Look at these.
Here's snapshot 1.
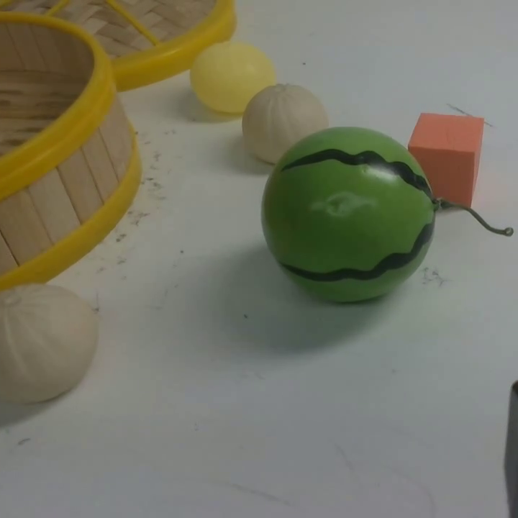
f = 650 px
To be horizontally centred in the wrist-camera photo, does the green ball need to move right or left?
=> left
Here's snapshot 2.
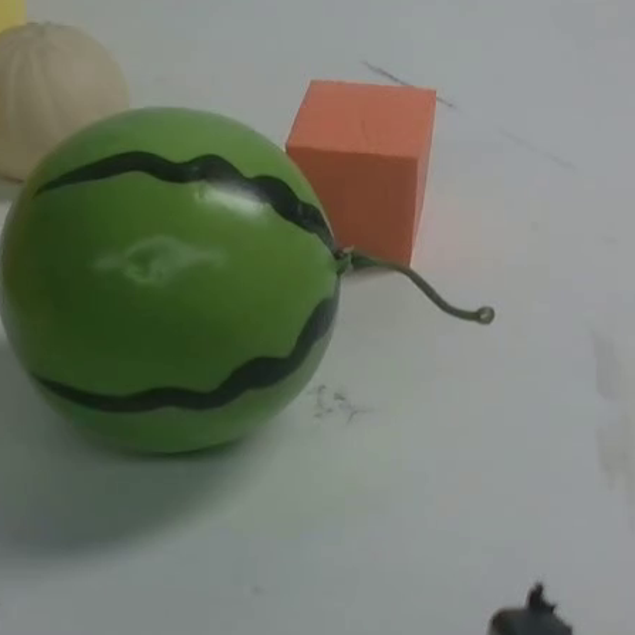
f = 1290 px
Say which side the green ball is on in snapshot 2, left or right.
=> left
